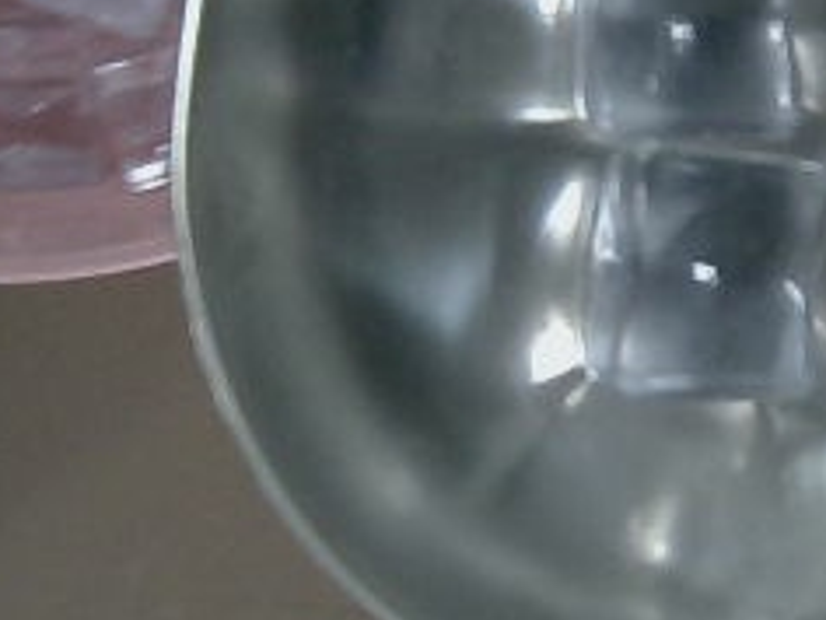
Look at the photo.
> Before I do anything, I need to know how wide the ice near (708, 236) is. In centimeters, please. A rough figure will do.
2 cm
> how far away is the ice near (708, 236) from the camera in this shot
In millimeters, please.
138 mm
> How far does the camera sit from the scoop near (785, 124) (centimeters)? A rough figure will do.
14 cm
